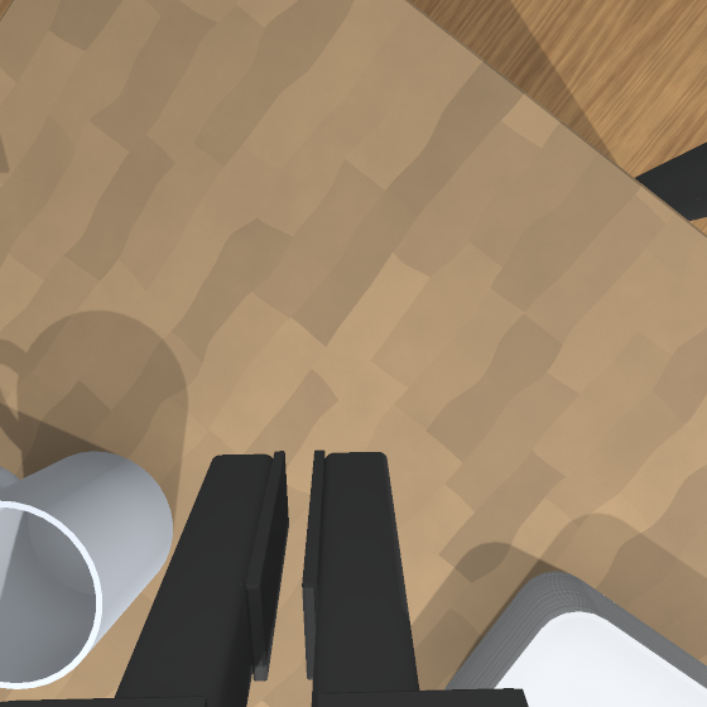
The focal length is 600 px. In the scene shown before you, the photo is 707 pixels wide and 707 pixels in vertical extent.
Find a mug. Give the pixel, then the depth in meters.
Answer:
(54, 571), 0.358 meters

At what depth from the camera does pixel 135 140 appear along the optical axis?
333 millimetres

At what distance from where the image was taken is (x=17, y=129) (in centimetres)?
33.7

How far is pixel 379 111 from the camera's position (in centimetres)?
32.2

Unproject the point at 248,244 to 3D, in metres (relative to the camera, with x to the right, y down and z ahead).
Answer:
(-0.059, -0.061, 0.334)

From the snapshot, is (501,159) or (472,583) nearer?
(501,159)

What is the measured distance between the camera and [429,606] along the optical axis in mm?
347

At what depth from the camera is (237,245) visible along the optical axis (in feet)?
1.098

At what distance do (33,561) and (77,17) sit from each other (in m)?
0.312

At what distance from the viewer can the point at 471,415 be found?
13.16 inches

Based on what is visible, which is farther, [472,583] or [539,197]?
[472,583]

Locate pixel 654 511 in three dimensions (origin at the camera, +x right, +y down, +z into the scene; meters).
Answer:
(0.168, 0.088, 0.332)

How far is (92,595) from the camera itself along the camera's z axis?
0.357 metres

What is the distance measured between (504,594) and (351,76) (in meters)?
0.302

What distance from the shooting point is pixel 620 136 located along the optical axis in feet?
3.478

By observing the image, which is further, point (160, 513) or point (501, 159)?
point (160, 513)

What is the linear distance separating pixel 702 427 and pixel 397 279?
0.186 m

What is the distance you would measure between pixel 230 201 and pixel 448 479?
7.83 inches
